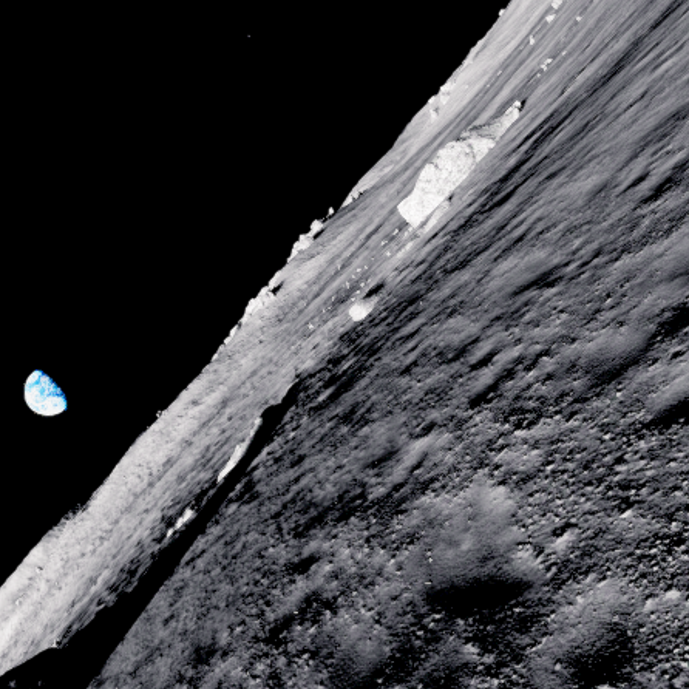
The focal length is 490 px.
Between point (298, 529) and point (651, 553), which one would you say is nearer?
point (651, 553)

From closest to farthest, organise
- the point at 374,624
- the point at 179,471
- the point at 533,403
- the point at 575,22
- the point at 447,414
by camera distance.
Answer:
the point at 374,624, the point at 533,403, the point at 447,414, the point at 575,22, the point at 179,471

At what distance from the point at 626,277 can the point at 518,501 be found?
10.8ft

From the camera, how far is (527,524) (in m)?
4.56

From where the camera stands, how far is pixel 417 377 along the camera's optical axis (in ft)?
33.1

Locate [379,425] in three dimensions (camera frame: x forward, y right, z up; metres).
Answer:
(9.89, 0.70, -1.56)

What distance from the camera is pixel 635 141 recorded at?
952 centimetres

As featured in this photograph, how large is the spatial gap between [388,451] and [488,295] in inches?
158

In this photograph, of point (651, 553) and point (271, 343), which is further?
point (271, 343)

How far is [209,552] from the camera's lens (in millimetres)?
13368

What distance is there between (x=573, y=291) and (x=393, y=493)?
12.9 feet

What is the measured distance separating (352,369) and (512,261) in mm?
6965

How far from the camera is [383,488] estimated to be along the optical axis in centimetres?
756

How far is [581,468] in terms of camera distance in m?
4.48

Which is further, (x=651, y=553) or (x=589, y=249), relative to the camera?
(x=589, y=249)

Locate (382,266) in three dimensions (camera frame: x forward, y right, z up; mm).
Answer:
(31092, 2436, 5055)

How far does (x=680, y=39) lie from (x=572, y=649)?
14729 millimetres

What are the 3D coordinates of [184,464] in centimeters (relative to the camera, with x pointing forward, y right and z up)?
(5093, -1590, -1173)

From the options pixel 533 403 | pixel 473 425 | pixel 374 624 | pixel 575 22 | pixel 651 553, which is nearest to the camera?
pixel 651 553

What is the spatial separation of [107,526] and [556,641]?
7819cm

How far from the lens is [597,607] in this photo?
11.3ft

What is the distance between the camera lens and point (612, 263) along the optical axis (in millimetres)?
6744

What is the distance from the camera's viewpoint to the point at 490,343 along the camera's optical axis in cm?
827
